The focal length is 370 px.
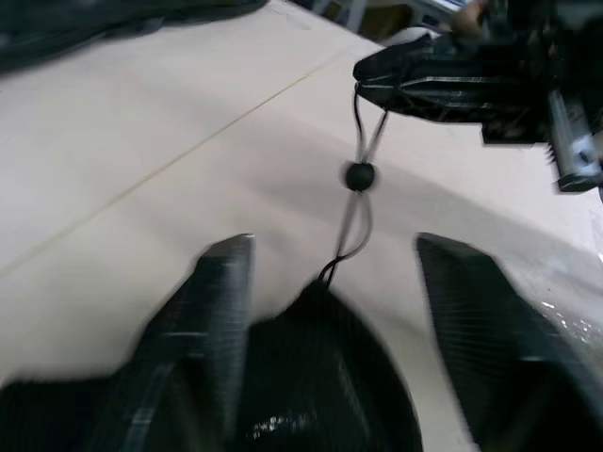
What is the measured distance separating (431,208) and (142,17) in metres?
0.430

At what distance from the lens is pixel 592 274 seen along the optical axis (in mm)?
318

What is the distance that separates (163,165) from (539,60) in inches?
9.98

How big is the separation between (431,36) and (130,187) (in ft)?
0.719

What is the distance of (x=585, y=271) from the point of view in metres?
0.318

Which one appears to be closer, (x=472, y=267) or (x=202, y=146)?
(x=472, y=267)

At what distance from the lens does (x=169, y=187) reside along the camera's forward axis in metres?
0.277

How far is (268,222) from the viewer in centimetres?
27.3

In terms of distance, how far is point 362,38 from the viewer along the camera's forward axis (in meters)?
0.671

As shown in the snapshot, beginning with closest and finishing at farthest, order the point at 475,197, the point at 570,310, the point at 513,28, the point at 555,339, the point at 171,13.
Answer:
the point at 555,339, the point at 513,28, the point at 570,310, the point at 475,197, the point at 171,13

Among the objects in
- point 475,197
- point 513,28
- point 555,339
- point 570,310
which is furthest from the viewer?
point 475,197

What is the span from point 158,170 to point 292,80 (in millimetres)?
243

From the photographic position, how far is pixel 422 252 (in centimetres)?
10.3

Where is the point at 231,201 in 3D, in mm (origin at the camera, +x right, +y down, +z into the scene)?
(-53, -20, 282)

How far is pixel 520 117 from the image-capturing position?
0.158 meters

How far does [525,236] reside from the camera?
0.335 m

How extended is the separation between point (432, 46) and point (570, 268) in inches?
10.72

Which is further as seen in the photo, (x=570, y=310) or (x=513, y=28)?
(x=570, y=310)

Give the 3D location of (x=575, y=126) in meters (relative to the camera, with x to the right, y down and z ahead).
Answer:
(0.096, -0.036, 0.129)

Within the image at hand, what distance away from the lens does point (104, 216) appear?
24.3 centimetres

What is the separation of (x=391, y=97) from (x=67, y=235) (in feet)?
0.669

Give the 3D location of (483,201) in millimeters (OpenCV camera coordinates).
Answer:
(178, -26, 361)

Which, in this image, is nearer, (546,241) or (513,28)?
(513,28)
